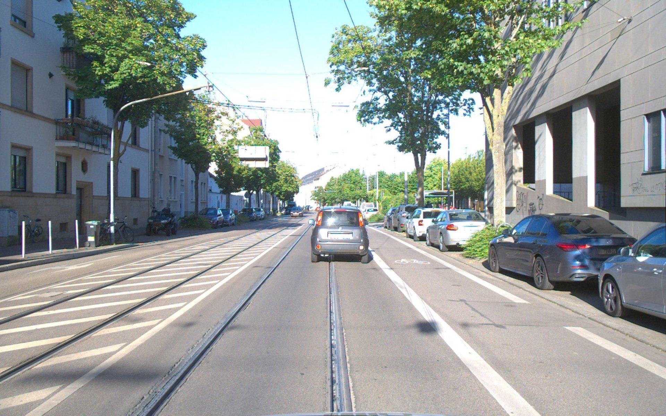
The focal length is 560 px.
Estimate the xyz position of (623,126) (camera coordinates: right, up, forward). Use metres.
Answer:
(9.04, 2.37, 17.74)

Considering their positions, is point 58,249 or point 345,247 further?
point 58,249

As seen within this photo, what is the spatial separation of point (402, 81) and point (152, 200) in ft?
64.5

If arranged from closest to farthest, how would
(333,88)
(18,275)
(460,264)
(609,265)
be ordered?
(609,265) < (18,275) < (460,264) < (333,88)

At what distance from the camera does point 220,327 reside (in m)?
7.18

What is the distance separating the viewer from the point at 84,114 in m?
27.5

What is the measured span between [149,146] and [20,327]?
3173 centimetres

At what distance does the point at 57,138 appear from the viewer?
24460 mm

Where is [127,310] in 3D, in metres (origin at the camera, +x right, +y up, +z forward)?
(-3.18, -1.52, 8.46)

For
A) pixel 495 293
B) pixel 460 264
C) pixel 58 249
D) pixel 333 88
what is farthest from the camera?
pixel 333 88

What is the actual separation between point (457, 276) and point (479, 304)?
3.80 m

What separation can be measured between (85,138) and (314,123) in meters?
11.7

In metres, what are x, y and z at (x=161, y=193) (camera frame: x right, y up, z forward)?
(-12.81, 0.73, 40.54)

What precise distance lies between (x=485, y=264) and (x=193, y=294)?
8.59 m

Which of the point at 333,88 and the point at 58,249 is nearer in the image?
the point at 58,249

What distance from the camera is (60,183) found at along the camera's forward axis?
25924 millimetres

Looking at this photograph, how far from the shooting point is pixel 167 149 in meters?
41.8

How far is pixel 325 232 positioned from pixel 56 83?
1674 cm

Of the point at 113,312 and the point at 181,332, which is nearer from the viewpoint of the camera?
the point at 181,332

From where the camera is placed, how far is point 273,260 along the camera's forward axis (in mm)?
15964

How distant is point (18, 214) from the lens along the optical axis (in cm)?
2120

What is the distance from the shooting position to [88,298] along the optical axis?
375 inches

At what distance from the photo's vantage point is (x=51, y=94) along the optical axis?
952 inches
